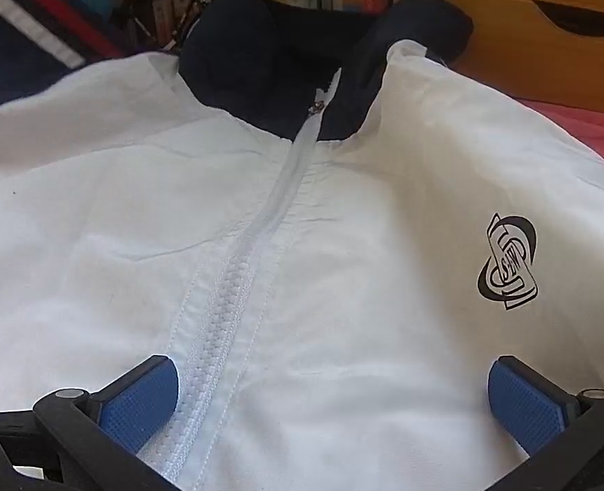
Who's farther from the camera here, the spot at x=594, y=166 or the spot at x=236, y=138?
spot at x=236, y=138
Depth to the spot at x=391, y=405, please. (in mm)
134
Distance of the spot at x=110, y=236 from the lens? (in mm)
199
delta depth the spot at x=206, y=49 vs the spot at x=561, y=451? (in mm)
228
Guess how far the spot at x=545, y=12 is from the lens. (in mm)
272
